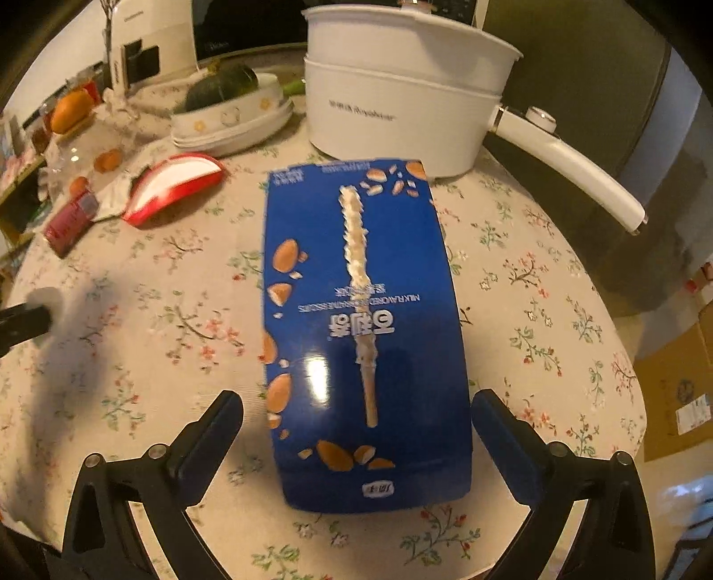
how far is it the point at (178, 230) to the flat blue snack box at (361, 312)
Answer in inches. Return JSON. -> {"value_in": 8.1}
Not the pixel distance, the real one: how far is the point at (410, 231) from the point at (380, 540)? Answer in inches. Return JSON. -> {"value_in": 6.3}
Depth ordering question: the point at (178, 230) in front of the flat blue snack box at (361, 312) relative to the camera? Return JSON. -> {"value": false}
So which is further, the point at (259, 477) or the point at (554, 338)? Return JSON. -> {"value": "point at (554, 338)"}
How far away from the viewer does the point at (410, 231) sit? Answer in inches. Return JSON. -> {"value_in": 5.0}
what depth is the point at (231, 400) at
Answer in inches. Return JSON. -> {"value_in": 3.8}
